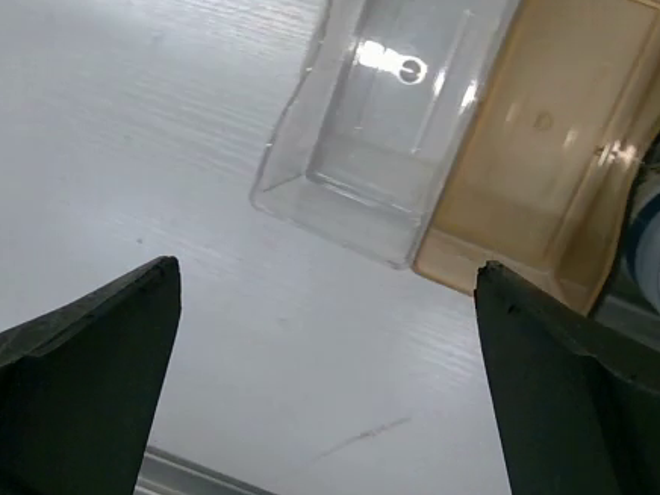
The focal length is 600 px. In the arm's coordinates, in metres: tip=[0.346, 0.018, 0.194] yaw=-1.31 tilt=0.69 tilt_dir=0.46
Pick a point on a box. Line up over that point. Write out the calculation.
Box: pixel (397, 138)
Where the gripper would land: (393, 167)
Offset right in the image ≈ 0.001 m
Offset up in the image ≈ 0.016 m
Image right, in the arm's axes = (cos(yaw), sin(yaw)) = (cos(-1.31), sin(-1.31)) = (0.258, -0.966)
Image up, in the arm's axes = (-sin(yaw), cos(yaw)) = (0.966, 0.258)
Move = offset right × image right + offset up × image up = 0.001 × (0.258, -0.966) + 0.016 × (0.966, 0.258) = (0.016, 0.003) m
Target = tip + move = (0.346, 0.018) + (0.016, 0.003) = (0.362, 0.021) m
Length of the move = √(0.016² + 0.003²) = 0.016 m
Lined up already (within 0.02 m)? 0.016 < 0.02, so yes
